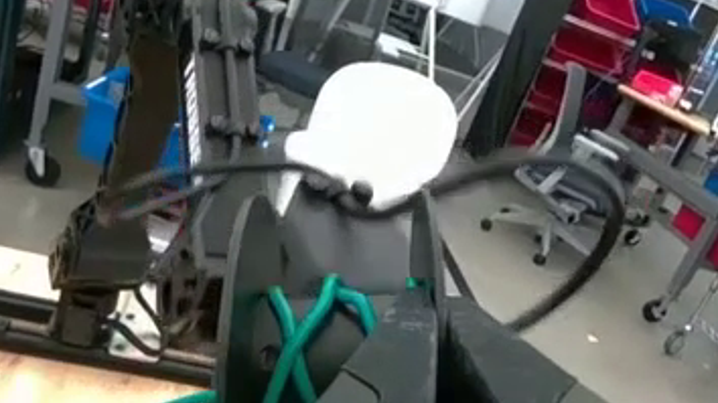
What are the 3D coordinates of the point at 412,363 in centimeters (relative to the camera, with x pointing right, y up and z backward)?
(0.6, -1.9, -7.8)

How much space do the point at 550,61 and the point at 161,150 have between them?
4.230 meters

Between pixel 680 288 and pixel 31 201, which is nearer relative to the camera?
pixel 31 201

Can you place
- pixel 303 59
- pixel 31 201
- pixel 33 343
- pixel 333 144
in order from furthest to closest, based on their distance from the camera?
pixel 303 59, pixel 31 201, pixel 333 144, pixel 33 343

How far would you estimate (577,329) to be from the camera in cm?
293.0

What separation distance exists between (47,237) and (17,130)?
70.1cm

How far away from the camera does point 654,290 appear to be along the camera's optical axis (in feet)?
12.236

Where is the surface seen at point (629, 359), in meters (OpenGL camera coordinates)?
(1.193, -0.697, -2.834)

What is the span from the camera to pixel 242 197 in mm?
365

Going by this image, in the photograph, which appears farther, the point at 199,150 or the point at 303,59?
the point at 303,59

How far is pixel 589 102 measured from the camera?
384.0cm

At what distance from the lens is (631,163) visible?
3.449 meters

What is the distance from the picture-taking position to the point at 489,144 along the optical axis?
4.621m

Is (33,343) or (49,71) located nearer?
(33,343)

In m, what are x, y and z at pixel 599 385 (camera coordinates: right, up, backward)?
(0.948, -0.728, -2.540)

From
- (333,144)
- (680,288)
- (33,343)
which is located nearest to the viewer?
(33,343)

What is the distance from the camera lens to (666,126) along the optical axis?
3.679m

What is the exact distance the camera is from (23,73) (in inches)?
101.61

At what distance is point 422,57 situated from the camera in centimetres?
478.6

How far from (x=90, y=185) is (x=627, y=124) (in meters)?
2.938

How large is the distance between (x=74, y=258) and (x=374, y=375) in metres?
0.599

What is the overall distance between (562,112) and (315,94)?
1324 mm

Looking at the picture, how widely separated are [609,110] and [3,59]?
10.335 ft
